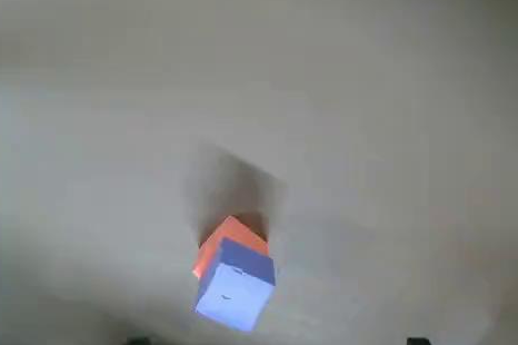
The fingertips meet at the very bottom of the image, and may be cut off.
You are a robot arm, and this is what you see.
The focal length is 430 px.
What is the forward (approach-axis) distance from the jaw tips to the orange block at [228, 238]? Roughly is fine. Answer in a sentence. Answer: Measured along the approach axis, the fingertips are short of the orange block at [228, 238] by 30 centimetres.
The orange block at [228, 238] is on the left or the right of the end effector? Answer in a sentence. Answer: To grasp the orange block at [228, 238], the jaws have to slide left.
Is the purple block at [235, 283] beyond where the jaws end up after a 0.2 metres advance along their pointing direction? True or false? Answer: True.
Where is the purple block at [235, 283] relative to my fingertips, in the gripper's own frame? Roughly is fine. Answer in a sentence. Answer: Shift 6 centimetres to the left, 6 centimetres down and 25 centimetres forward.
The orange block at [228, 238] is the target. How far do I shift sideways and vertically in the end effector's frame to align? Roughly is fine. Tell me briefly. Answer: Go 8 centimetres to the left and 3 centimetres down.
